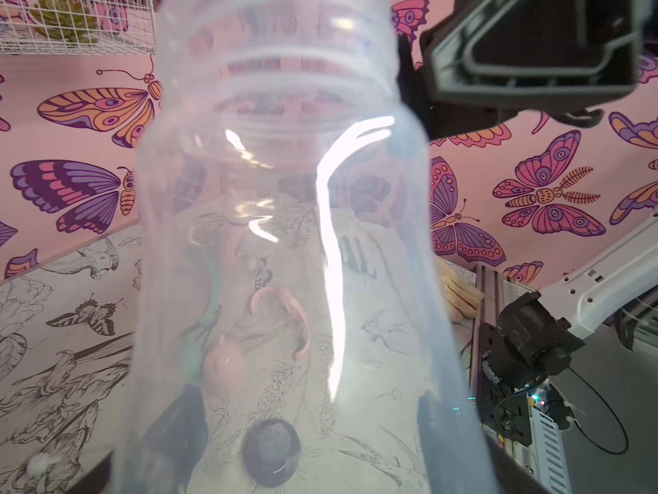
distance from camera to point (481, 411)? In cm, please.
43.7 cm.
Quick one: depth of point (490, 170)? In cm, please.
62.3 cm.
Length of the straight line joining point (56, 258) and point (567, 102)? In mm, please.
688 mm.
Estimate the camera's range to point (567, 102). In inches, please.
4.2 in.
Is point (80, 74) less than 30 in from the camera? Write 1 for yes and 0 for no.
1
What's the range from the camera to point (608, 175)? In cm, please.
55.3 cm.
